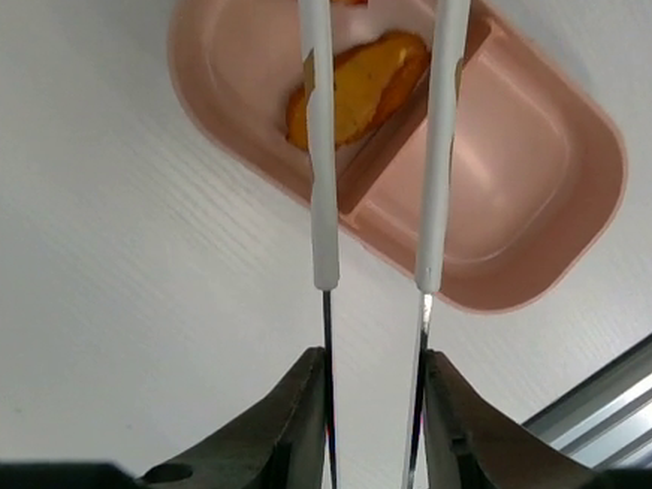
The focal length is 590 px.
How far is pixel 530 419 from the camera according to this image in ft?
1.098

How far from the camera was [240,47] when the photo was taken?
248 millimetres

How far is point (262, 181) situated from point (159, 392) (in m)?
0.126

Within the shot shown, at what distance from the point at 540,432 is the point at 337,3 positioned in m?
0.264

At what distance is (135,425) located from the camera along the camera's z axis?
0.316m

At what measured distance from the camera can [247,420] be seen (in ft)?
0.311

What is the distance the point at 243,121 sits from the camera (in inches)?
10.09

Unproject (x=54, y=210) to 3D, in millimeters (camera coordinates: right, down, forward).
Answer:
(-119, -15, 272)

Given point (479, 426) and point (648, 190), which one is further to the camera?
point (648, 190)

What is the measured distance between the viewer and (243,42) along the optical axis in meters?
0.247

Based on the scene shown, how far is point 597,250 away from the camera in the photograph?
294 millimetres

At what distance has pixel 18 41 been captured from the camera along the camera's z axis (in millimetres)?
247

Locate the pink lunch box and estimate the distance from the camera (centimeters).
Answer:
(518, 175), 27.2 centimeters

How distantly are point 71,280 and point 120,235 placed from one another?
0.109 feet

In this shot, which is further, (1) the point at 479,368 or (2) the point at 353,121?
(1) the point at 479,368

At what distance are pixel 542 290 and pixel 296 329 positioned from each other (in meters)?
0.123

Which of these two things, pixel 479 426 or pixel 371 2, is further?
pixel 371 2

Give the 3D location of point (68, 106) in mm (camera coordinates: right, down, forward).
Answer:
(-106, -56, 256)
